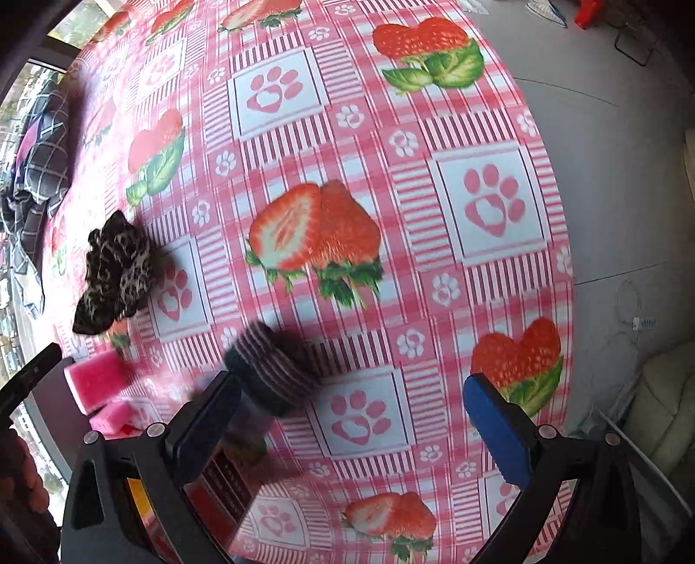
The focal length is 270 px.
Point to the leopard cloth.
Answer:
(115, 273)

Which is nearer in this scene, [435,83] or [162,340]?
[435,83]

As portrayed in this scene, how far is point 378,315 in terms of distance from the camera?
168mm

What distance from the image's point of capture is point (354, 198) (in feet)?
0.51

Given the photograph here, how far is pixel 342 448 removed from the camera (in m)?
0.20

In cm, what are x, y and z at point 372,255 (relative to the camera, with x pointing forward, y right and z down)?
(16.1, 1.2, -2.3)

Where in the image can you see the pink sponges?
(94, 380)

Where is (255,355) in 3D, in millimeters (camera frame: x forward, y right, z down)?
(157, -61, 39)

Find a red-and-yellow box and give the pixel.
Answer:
[222, 486]

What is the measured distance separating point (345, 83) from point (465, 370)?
0.21m

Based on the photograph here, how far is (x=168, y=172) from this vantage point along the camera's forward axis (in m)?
0.18

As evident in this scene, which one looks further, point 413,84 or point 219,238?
point 219,238

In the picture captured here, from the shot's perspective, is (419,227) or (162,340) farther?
(162,340)

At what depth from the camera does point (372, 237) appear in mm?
158

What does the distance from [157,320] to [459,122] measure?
0.996 ft

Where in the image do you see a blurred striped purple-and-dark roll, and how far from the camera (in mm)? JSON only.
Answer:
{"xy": [272, 373], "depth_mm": 158}

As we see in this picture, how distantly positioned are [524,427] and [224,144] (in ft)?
0.77

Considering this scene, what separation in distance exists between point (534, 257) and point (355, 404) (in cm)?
16.2

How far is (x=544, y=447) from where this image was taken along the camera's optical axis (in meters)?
0.05

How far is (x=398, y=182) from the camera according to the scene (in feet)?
0.48

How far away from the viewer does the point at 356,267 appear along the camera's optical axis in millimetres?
164
